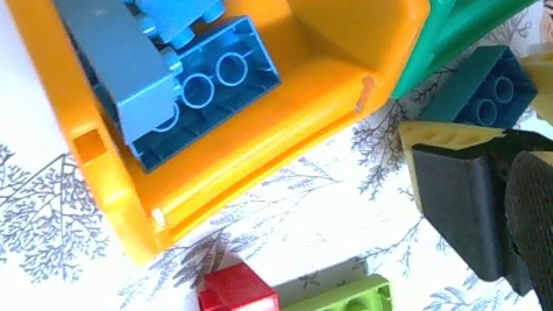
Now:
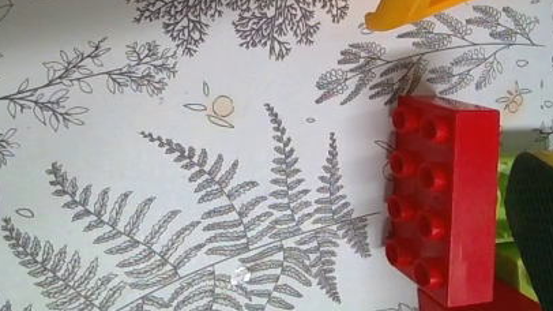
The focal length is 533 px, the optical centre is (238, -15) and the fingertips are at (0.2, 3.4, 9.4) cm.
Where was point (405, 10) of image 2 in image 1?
[150, 249]
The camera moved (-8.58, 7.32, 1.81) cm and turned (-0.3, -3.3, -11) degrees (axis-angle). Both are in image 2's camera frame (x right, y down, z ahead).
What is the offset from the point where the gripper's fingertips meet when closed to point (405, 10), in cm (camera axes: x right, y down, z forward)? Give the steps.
Match in image 1: (150, 249)
Lens distortion: small
Corrected for the turn = (150, 249) rotated by (0.3, 3.3, 11) degrees = (134, 224)
Disparity in x = 134 - 405 = -271 px
Pixels from centre = 134 - 238 = -104 px
Depth = (focal length × move right - pixels from centre × move ahead) / disparity = (533 × (-8.58) - (-104) × 1.81) / (-271) = (-4573.14 - (-188.24)) / (-271) = -4384.9 / (-271) = 16.2 cm
Right of the camera = (x - centre x) × depth / focal length = (405 - 238) × 16.2 / 533 = 5.1 cm
Down from the camera = (y - centre y) × depth / focal length = (10 - (-15)) × 16.2 / 533 = 0.8 cm
Offset = (right, down, depth) - fingertips = (5.1, 0.8, 16.2) - (0.2, 3.4, 9.4) = (4.9, -2.6, 6.8) cm
Between the fingers? no
